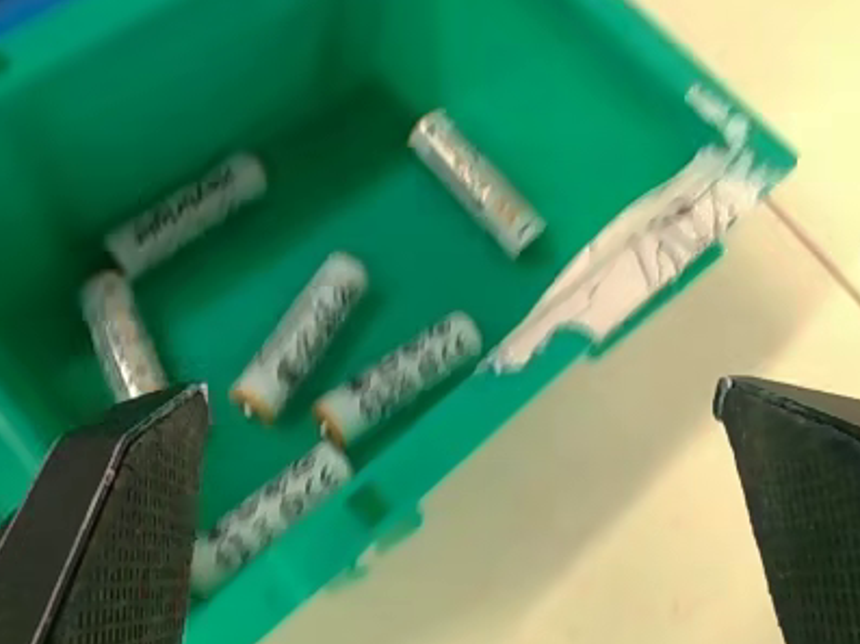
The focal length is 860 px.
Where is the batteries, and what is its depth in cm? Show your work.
Position in the image: (297, 330)
Edge pixels: (247, 412), (356, 261)
Size in the image = √((356 - 247)² + (412 - 261)²) = 186 px
True size ≈ 5.2 cm
Depth = focal length · true size / size in the image = 860 · 5.2 / 186 = 24.0 cm
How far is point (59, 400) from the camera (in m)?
0.218
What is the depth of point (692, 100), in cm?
19.1
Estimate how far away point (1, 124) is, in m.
0.171
